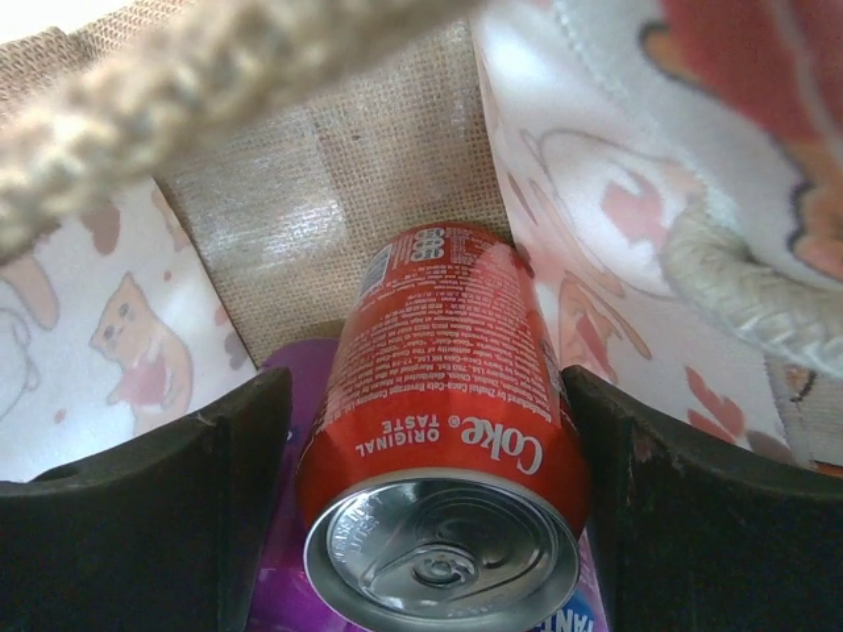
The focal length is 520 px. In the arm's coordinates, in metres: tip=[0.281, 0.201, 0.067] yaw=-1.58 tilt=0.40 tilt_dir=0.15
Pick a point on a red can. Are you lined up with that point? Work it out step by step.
Red can: at (443, 474)
Spot straight below the gripper: (426, 377)
Offset right in the image ≈ 0.008 m
Offset up in the image ≈ 0.020 m (measured in the arm's xy plane; from this camera angle, the point appears below the landing spot)
Image right, in the arm's axes = (cos(yaw), sin(yaw)) = (cos(-1.58), sin(-1.58)) = (-0.009, -1.000)
Image up, in the arm's axes = (-sin(yaw), cos(yaw)) = (1.000, -0.009)
Move = offset right · image right + offset up · image up = 0.008 · (-0.009, -1.000) + 0.020 · (1.000, -0.009) = (0.020, -0.008) m
New position = tip + move = (0.281, 0.201) + (0.020, -0.008) = (0.301, 0.193) m
Distance to move = √(0.020² + (-0.008)²) = 0.022 m
Lined up (within 0.02 m)? 0.022 ≥ 0.02, so no
